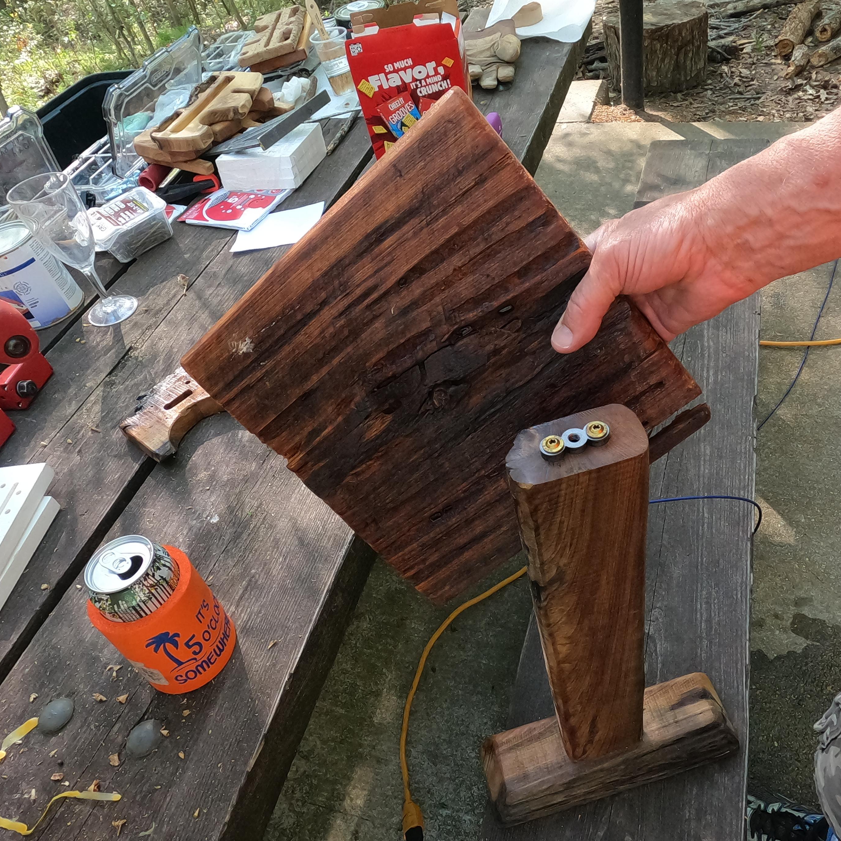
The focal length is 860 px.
What would the wooden pedestal stand measure tip to tip?
A: 110.7 cm B: 26.5 cm C: 68.7 cm D: 42.7 cm
B
